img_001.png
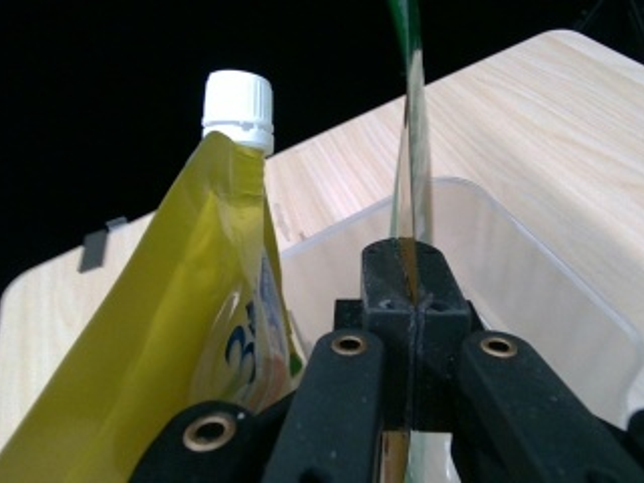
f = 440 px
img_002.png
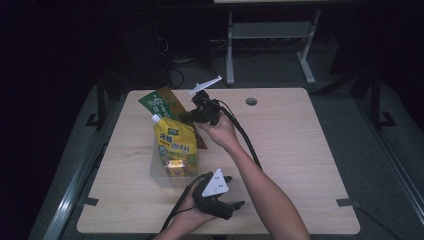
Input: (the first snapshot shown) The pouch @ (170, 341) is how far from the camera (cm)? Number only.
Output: 6.8
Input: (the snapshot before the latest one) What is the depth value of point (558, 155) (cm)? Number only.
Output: 33.3
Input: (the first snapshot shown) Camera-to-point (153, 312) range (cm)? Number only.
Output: 7.3
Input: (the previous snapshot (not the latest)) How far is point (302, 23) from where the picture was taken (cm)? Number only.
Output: 76.0
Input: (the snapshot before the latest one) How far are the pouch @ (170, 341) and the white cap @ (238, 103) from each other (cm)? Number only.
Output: 7.7
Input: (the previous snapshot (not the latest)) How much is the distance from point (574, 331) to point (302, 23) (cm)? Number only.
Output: 72.4
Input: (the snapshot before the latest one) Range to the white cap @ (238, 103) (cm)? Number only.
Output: 12.4
